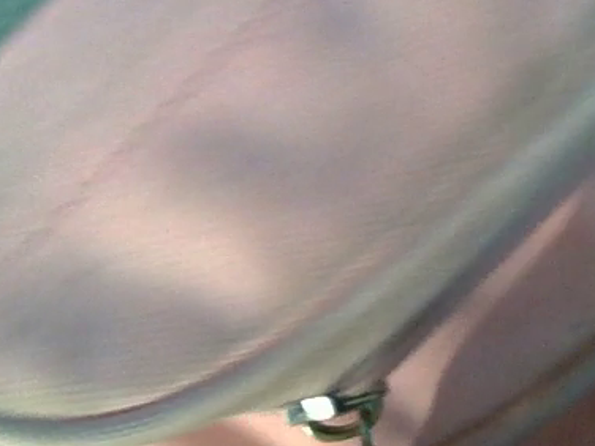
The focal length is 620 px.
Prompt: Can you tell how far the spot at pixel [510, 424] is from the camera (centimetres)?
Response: 10.0 cm

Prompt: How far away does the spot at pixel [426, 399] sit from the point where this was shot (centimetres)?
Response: 10.4 cm

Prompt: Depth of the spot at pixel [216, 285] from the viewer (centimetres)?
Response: 10.6 cm

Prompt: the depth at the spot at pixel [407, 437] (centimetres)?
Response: 10.5 cm

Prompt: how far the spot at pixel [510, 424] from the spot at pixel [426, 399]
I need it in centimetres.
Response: 1.5 cm

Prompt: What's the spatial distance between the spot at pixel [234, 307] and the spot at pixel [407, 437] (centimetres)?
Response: 3.8 cm

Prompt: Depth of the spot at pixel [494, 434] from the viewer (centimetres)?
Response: 10.1 cm

